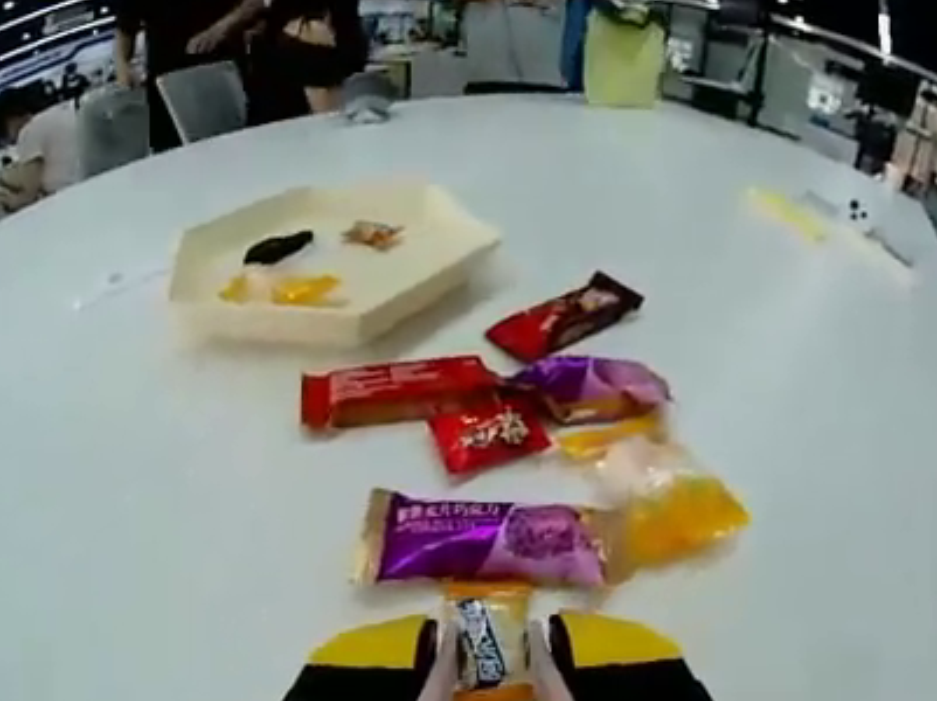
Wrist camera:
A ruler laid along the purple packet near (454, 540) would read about 0.078 meters.
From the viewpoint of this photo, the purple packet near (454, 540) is 0.149 meters away.
